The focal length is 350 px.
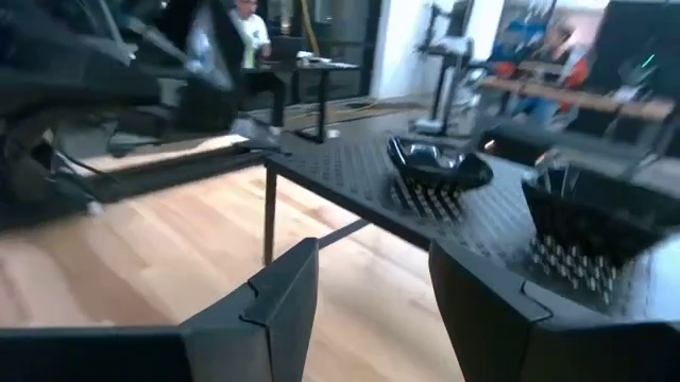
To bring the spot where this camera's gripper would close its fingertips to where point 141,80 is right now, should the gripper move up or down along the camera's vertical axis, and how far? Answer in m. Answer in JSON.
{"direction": "up", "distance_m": 0.082}

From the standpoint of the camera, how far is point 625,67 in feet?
7.678

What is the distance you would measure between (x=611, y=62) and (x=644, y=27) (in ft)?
1.098

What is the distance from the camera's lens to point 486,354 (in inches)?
2.88

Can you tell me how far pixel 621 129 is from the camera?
2318mm

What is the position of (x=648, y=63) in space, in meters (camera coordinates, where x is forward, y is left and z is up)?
(2.228, -1.944, 0.858)

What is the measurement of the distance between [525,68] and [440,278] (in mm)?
3174

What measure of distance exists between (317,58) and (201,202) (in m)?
2.660

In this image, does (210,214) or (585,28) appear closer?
(210,214)

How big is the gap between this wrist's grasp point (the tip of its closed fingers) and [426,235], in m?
0.130

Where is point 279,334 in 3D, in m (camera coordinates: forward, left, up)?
(0.065, 0.013, -0.026)

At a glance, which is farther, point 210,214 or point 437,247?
point 210,214

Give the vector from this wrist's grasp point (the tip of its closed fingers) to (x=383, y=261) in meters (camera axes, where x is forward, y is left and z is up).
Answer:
(0.322, -0.031, -0.065)

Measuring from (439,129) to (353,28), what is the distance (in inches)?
65.57

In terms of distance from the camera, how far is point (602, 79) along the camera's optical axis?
241.1 cm

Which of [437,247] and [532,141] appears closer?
[437,247]

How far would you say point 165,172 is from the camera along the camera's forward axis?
22.25 inches

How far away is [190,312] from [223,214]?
0.189 metres

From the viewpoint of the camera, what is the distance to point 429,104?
488.8cm

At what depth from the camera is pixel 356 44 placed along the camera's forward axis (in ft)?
13.989

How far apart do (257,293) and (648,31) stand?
343.9 centimetres

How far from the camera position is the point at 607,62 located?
8.234 feet

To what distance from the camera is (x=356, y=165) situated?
0.340 meters

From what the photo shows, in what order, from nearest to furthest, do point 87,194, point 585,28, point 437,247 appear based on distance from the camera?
point 437,247, point 87,194, point 585,28

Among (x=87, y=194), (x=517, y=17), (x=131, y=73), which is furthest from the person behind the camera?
(x=517, y=17)

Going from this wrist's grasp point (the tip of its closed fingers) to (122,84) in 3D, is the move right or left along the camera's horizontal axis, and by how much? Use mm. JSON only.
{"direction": "left", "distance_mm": 134}

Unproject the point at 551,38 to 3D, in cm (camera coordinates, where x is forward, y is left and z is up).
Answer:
(302.9, -178.9, 138.4)
